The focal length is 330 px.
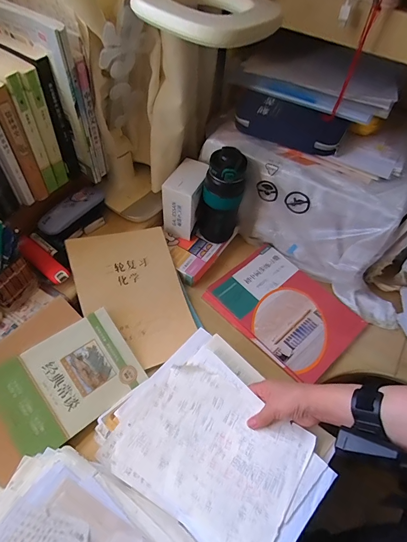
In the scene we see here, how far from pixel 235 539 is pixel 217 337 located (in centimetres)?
28.8

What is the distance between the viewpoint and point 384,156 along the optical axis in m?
0.652

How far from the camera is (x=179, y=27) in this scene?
35.9 centimetres

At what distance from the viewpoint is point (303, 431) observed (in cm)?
51.0

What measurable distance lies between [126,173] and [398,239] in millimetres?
608

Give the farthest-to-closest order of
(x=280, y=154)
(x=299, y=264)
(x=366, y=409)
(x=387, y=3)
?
(x=299, y=264), (x=280, y=154), (x=387, y=3), (x=366, y=409)

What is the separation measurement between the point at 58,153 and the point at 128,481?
1.919 feet

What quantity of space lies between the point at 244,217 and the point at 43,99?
1.536 ft

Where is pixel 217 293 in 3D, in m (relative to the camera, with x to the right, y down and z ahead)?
(0.031, 0.050, 0.745)

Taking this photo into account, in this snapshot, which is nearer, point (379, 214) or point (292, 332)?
point (379, 214)

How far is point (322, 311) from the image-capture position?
0.754 metres

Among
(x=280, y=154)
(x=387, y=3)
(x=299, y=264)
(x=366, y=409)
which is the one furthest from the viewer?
(x=299, y=264)

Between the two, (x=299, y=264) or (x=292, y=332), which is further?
(x=299, y=264)

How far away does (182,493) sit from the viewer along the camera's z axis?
477 millimetres

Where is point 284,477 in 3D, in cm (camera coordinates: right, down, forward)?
(11.8, 30.0, 48.4)

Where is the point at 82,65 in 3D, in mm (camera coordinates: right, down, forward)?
(-198, -336, 544)

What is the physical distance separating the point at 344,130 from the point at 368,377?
1.639 feet

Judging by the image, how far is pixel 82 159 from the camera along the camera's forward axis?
670mm

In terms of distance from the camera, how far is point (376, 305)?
763 mm

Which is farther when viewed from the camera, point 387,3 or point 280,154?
point 280,154

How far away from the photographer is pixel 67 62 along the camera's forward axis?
517 millimetres

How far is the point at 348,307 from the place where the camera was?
752 mm

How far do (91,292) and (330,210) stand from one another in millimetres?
497
